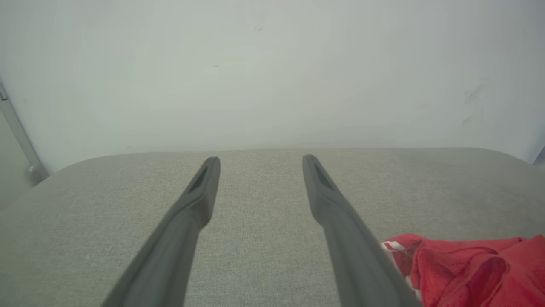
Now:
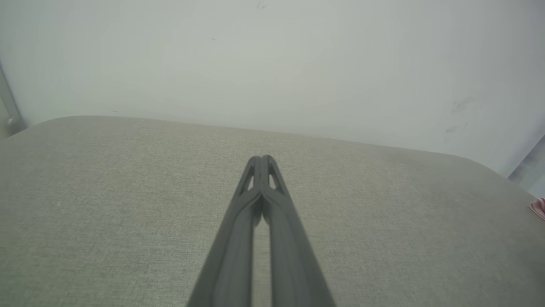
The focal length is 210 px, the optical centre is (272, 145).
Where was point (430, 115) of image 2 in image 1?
[443, 109]
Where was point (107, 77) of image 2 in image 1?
[119, 115]
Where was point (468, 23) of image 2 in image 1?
[468, 13]
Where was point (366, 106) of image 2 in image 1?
[376, 109]
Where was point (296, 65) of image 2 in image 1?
[299, 79]
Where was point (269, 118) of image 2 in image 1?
[279, 134]
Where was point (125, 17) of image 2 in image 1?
[129, 57]
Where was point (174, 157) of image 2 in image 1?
hidden
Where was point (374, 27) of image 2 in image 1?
[373, 30]
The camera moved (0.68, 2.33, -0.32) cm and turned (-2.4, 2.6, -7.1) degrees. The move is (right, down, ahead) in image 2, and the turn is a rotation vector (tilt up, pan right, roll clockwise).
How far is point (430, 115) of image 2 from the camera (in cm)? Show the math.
In image 1: (443, 109)
Lens distortion: small
Without the rotation = (443, 109) rotated by (2.4, -2.6, 7.1) degrees = (432, 122)
Parallax in y = 122 - 115 = 7 px, too small to triangulate
Estimated depth ≈ 71.5 cm
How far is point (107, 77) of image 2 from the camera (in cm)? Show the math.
In image 1: (119, 115)
Lens distortion: small
Without the rotation = (119, 115) rotated by (2.4, -2.6, 7.1) degrees = (108, 85)
Parallax in y = 85 - 77 = 8 px, too small to triangulate
Estimated depth ≈ 54.4 cm
